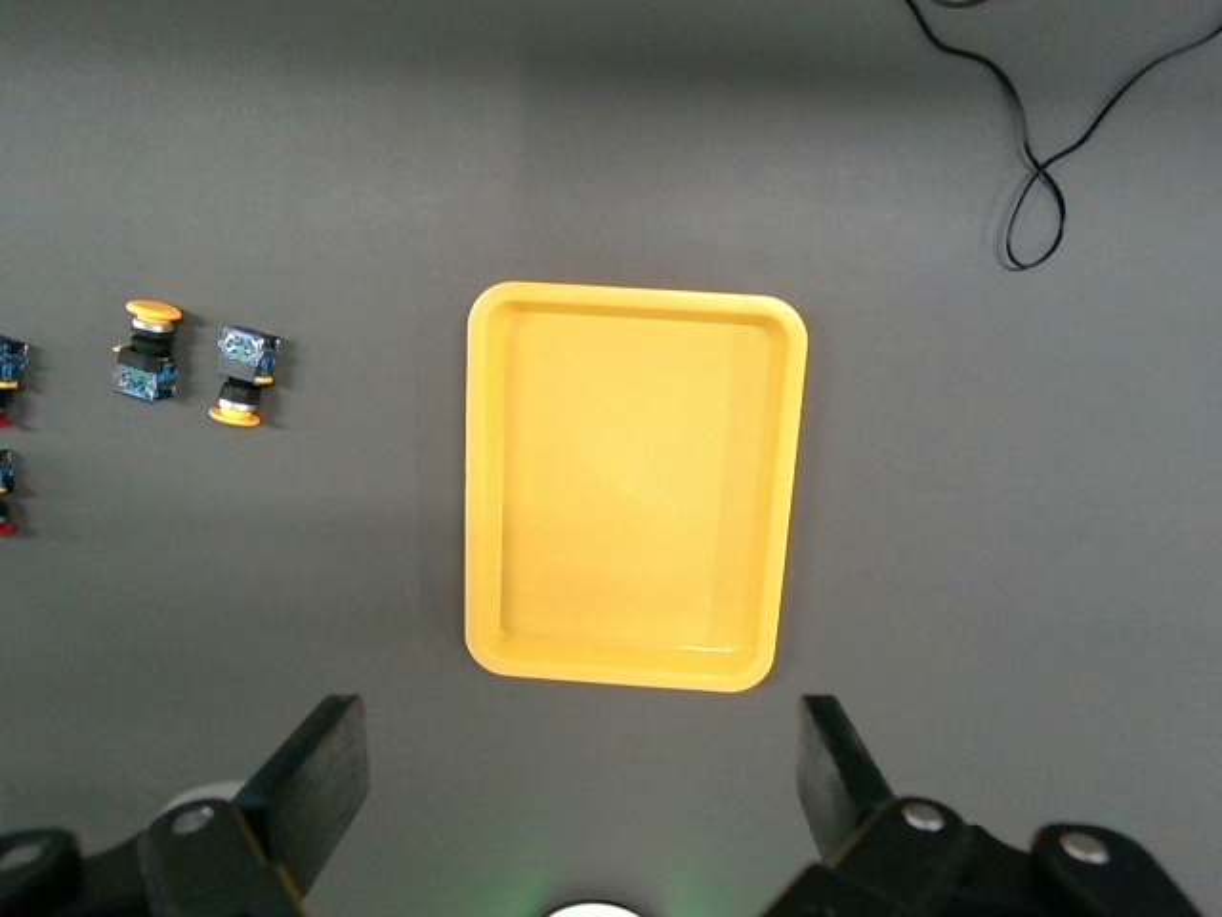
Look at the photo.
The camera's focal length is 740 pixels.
1. The yellow tray @ (634, 411) width?
26.4 cm
2. What distance is the blocky yellow-capped button @ (159, 314) from the camera at?
60.0 cm
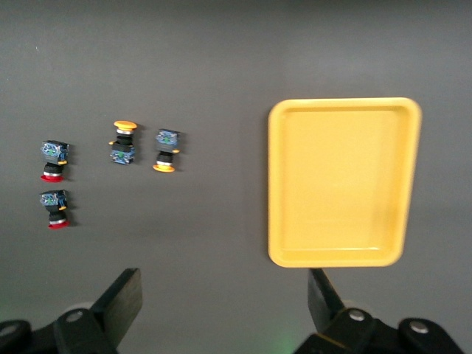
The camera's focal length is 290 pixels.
3. What distance is the yellow tray @ (343, 154) from the camera at?
54.8 cm
